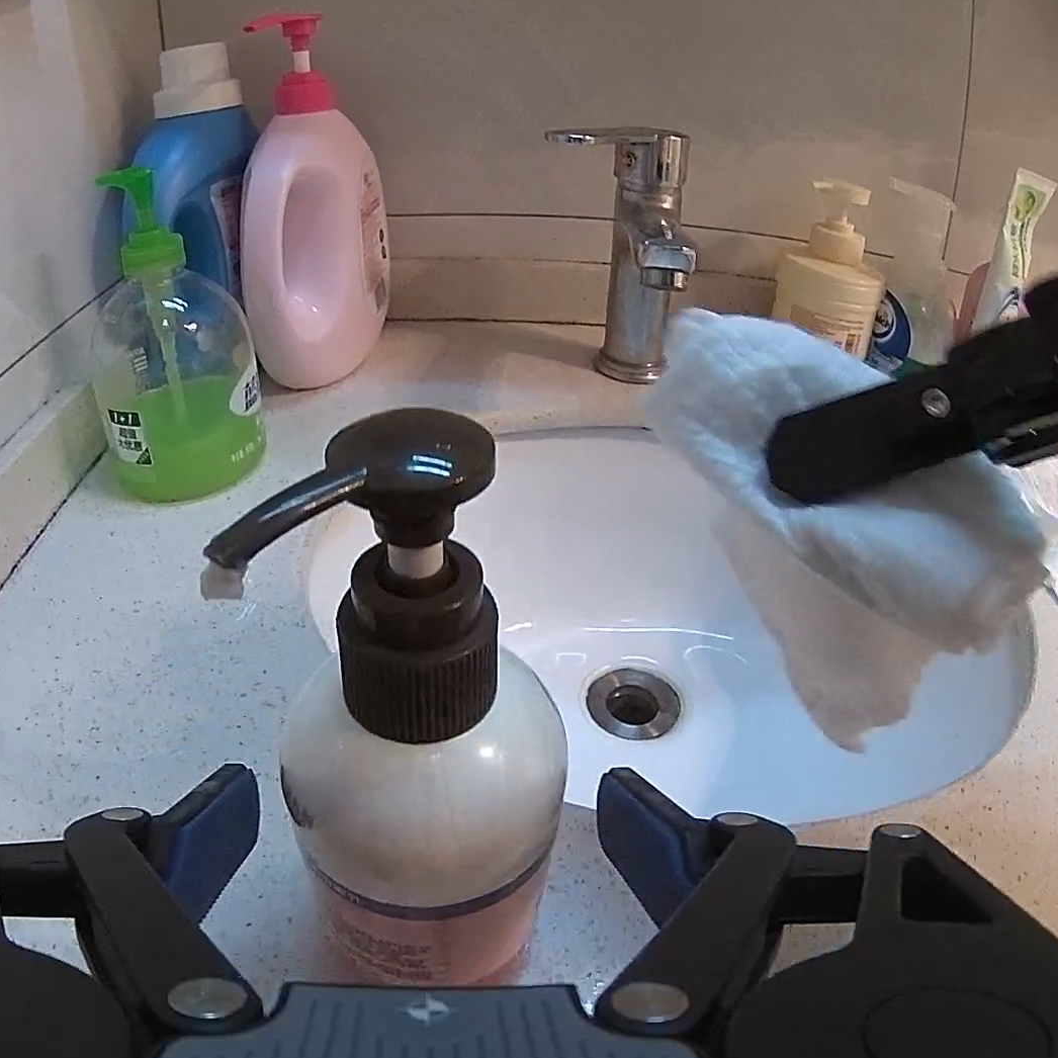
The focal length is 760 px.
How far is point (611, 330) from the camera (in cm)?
45.4
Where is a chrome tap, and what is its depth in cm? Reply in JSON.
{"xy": [650, 264], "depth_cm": 32.2}
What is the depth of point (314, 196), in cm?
38.2
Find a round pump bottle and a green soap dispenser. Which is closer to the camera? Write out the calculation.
Round pump bottle: at (426, 762), depth ≈ 12.5 cm
Green soap dispenser: at (173, 355), depth ≈ 32.8 cm
Depths: 12.5 < 32.8
Closer: round pump bottle
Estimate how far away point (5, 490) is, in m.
0.318
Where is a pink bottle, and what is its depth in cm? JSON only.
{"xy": [313, 195], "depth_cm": 38.1}
